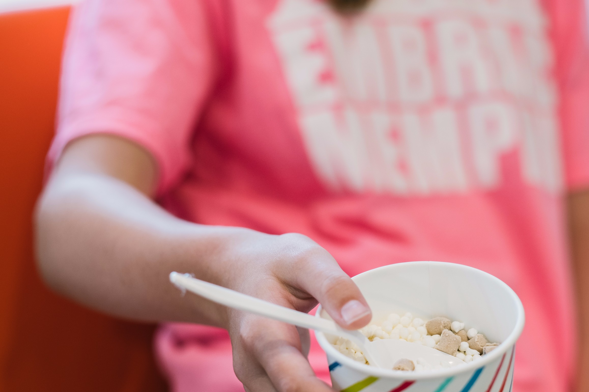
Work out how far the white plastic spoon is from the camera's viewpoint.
33.8 cm.
